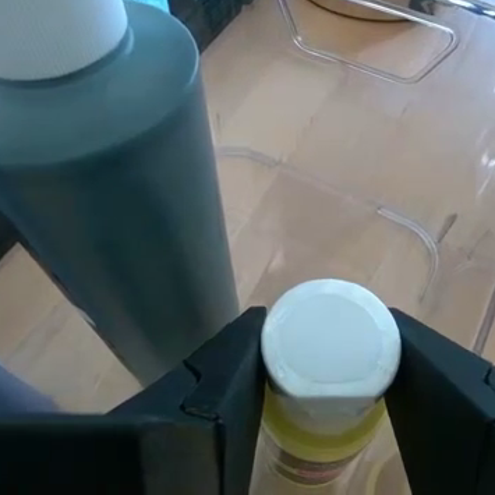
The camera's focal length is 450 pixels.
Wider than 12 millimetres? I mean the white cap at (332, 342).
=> Yes.
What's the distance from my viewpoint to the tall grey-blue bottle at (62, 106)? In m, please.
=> 0.070 metres.
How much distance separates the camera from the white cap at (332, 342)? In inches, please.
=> 3.3 inches.
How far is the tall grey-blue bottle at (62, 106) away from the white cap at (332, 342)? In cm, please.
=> 6.0 centimetres.
